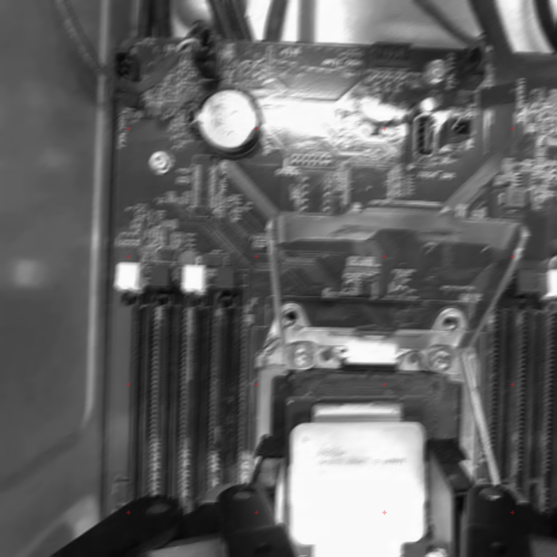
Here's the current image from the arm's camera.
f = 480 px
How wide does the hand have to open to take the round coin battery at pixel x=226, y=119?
~1.0 inches
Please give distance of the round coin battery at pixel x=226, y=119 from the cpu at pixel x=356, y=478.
~4.9 inches
